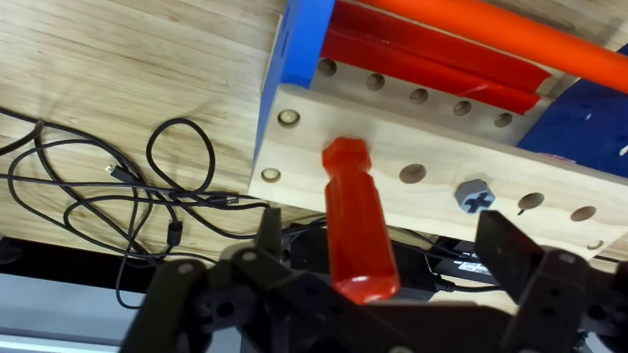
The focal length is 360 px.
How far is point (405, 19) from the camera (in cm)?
25.9
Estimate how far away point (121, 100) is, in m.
0.295
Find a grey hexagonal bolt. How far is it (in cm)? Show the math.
Pixel: (474, 195)
Endpoints: (459, 204), (488, 189)
Span in pixels = sqrt((488 - 459)^2 + (204 - 189)^2) = 33 px
Actual span ≈ 1.8 cm
Depth = focal length * actual span / span in pixels = 360 * 1.8 / 33 = 19.6 cm
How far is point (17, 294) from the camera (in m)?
0.501
